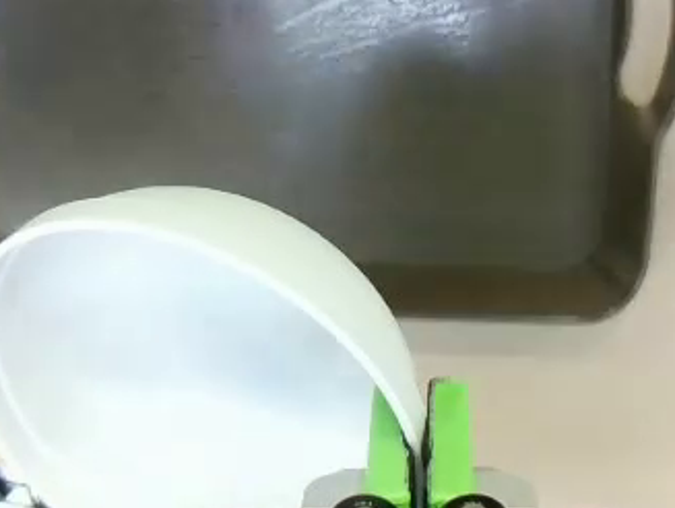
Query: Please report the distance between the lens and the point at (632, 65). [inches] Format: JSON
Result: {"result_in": 12.0}
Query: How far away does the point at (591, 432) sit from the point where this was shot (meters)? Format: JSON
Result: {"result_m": 0.392}
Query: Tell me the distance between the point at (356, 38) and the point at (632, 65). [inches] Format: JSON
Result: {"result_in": 4.9}
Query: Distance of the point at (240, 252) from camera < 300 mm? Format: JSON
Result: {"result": true}
